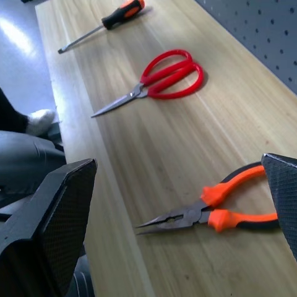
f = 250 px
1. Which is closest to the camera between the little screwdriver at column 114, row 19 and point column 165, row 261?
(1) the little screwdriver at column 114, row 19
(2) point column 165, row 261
2
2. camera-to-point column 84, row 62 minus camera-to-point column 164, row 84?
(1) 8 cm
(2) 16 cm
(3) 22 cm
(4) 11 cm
1
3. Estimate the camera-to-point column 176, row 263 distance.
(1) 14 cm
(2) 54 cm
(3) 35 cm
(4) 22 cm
4
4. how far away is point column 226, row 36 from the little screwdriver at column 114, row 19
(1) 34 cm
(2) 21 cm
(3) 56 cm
2
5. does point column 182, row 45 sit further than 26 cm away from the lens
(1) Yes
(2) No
1
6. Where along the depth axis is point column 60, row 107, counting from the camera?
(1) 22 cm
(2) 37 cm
2
